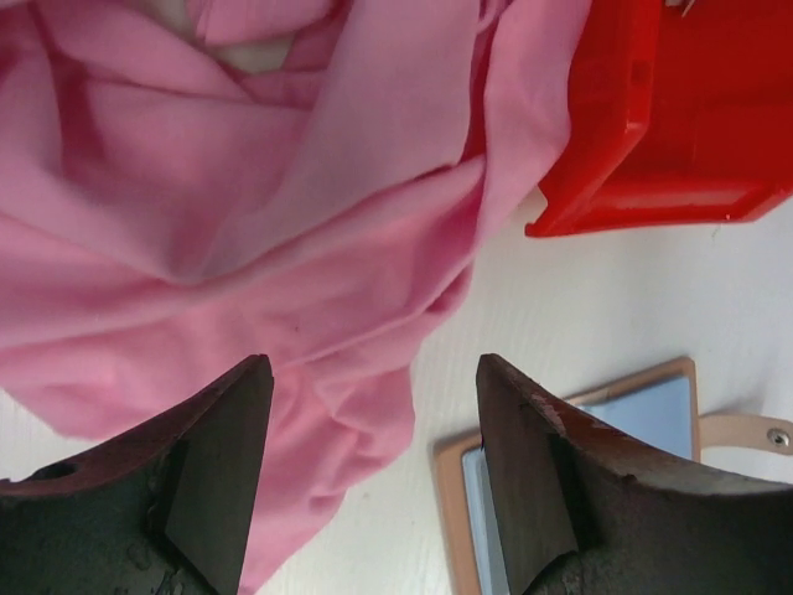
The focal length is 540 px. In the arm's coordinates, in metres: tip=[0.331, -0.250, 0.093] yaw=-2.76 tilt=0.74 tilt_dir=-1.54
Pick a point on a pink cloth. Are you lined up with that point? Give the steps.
Pink cloth: at (94, 248)
Spot straight below the gripper: (330, 322)
Offset right in the image ≈ -0.074 m
Offset up in the image ≈ 0.032 m
Image right, in the arm's axes = (cos(yaw), sin(yaw)) = (cos(-2.76), sin(-2.76)) = (-0.928, -0.372)
Image up, in the arm's axes = (-sin(yaw), cos(yaw)) = (0.372, -0.928)
Move = offset right × image right + offset up × image up = -0.074 × (-0.928, -0.372) + 0.032 × (0.372, -0.928) = (0.081, -0.002) m
Goal = tip + move = (0.331, -0.250) + (0.081, -0.002) = (0.412, -0.252) m
Distance to move = √(0.081² + (-0.002)²) = 0.081 m
Lined up (within 0.02 m)? 0.081 ≥ 0.02, so no
